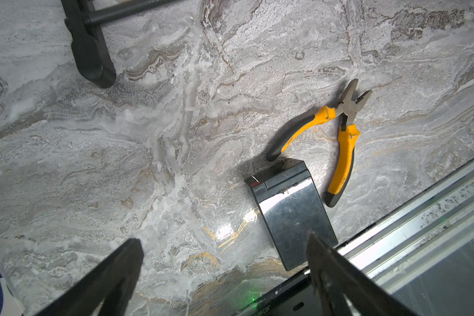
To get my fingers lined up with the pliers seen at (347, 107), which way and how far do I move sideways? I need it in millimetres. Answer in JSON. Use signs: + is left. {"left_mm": -162}
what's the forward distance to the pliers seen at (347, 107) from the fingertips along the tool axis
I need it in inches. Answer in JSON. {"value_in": 6.8}
